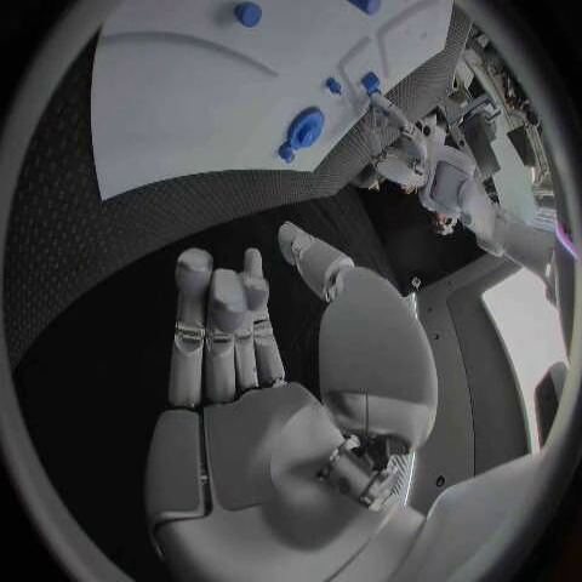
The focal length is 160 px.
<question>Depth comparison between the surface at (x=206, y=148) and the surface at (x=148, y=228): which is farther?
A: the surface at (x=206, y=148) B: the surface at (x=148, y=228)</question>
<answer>B</answer>
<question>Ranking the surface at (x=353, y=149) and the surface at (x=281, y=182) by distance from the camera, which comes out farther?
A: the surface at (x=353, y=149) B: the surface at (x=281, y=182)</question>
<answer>A</answer>
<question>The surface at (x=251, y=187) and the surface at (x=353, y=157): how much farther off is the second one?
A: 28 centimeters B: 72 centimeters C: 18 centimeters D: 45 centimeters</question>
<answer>C</answer>
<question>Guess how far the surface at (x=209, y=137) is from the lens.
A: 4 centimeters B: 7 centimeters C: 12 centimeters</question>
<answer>C</answer>
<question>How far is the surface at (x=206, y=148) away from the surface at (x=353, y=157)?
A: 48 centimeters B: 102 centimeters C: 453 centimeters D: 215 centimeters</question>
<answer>A</answer>
